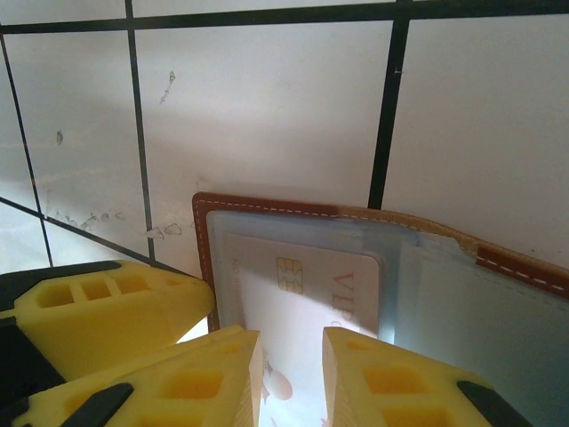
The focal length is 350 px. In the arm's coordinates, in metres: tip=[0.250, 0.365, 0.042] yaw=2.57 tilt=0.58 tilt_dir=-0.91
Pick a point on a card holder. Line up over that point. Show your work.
Card holder: pixel (473, 304)
Where the gripper would land: (325, 312)
Offset right in the picture: about 0.040 m
Offset up in the picture: about 0.009 m
Picture right, in the arm's axes = (cos(yaw), sin(yaw)) = (cos(2.57), sin(2.57)) = (-0.841, 0.541)
Picture up, in the arm's axes = (-sin(yaw), cos(yaw)) = (-0.541, -0.841)
Move = offset right * picture right + offset up * picture up = 0.040 * (-0.841, 0.541) + 0.009 * (-0.541, -0.841) = (-0.039, 0.014) m
New position = tip + move = (0.250, 0.365) + (-0.039, 0.014) = (0.211, 0.379) m
Length of the move = sqrt((-0.039)^2 + 0.014^2) = 0.041 m
Lined up before moving (within 0.02 m)? 0.041 >= 0.02, so no
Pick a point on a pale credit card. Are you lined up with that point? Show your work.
Pale credit card: pixel (285, 291)
Where the gripper would land: (325, 312)
Offset right in the picture: about -0.014 m
Offset up in the picture: about 0.004 m
Picture right, in the arm's axes = (cos(yaw), sin(yaw)) = (cos(2.57), sin(2.57)) = (-0.841, 0.541)
Picture up, in the arm's axes = (-sin(yaw), cos(yaw)) = (-0.541, -0.841)
Move = offset right * picture right + offset up * picture up = -0.014 * (-0.841, 0.541) + 0.004 * (-0.541, -0.841) = (0.010, -0.011) m
New position = tip + move = (0.250, 0.365) + (0.010, -0.011) = (0.260, 0.354) m
Length of the move = sqrt(0.010^2 + (-0.011)^2) = 0.015 m
Lined up (within 0.02 m)? 0.015 < 0.02, so yes
